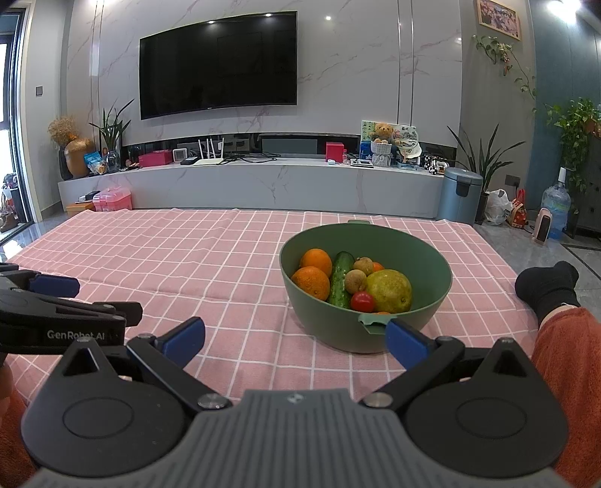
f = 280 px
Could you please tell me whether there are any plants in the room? Yes, there are.
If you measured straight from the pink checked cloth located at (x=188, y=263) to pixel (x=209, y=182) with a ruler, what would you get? 1511 mm
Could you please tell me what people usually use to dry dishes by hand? A tea towel.
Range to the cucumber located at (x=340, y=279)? 332 mm
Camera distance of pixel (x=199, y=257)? 465 mm
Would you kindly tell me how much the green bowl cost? I'm afraid the photo can't show what the bowl cost.
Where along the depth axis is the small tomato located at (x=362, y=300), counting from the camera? 288 mm
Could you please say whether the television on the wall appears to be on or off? The television appears to be off, as its screen is dark.
